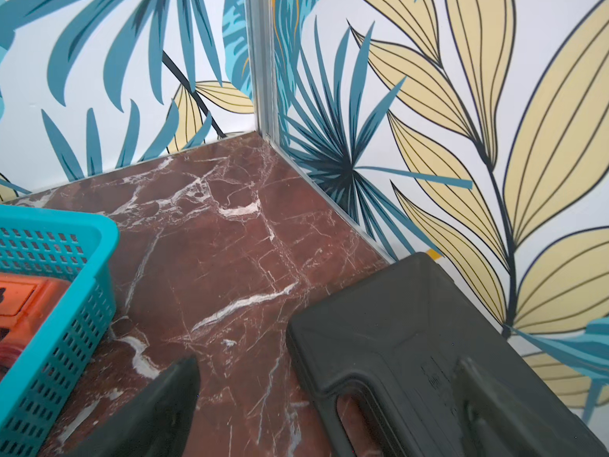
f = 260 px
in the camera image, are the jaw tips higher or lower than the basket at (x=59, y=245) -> lower
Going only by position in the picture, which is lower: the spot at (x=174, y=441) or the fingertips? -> the spot at (x=174, y=441)
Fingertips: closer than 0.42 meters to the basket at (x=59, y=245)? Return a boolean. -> true
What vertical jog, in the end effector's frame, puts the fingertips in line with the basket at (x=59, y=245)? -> 48 millimeters down
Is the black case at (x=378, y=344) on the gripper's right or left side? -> right
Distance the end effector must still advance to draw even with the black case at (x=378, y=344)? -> approximately 105 millimeters
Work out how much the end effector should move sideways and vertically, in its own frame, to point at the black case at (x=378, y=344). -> 51 millimeters to the right, 113 millimeters down
